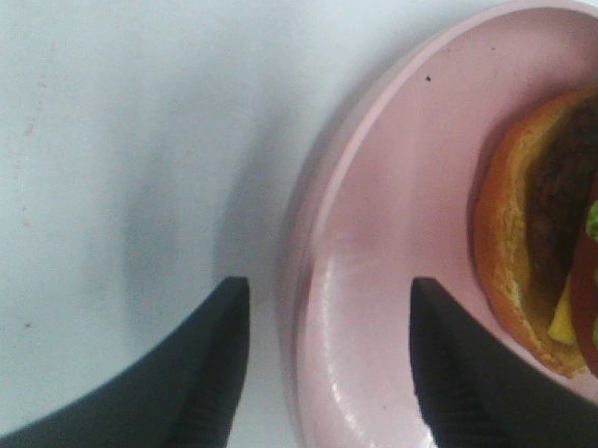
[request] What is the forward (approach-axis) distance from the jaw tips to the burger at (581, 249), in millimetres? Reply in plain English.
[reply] Along where the gripper points, the separation between its tips and the burger at (581, 249) is 35 millimetres.
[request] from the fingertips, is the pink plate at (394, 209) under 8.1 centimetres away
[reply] yes
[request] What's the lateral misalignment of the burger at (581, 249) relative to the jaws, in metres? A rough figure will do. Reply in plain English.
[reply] Measured left/right from the fingertips, the burger at (581, 249) sits 0.08 metres to the right.
